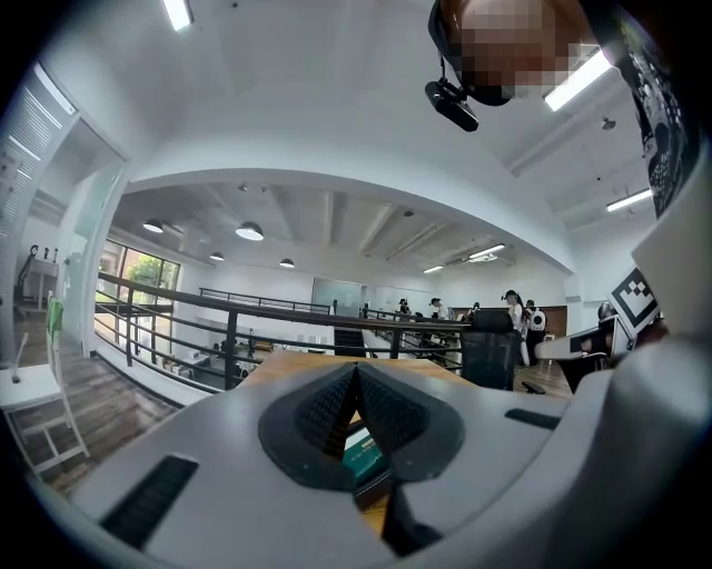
From the camera's point of view, is the spot at (260, 136) or the spot at (497, 176) farther away?
Answer: the spot at (497, 176)
How far is the spot at (386, 327) from where the picture was taken? Spell it out.
Answer: four feet
Please compare the spot at (357, 207) and the spot at (339, 289) and say which is nearer to the camera.
Answer: the spot at (357, 207)
If I'm looking through this camera, how far away is the spot at (307, 262)? Spell it out.
Answer: twenty-one feet
What depth would a depth sensor at the camera report for the spot at (361, 219)? Spell it out.
Answer: sixteen feet
Say how far the spot at (260, 136) is from the spot at (386, 327). Spell it out.
Answer: seven feet
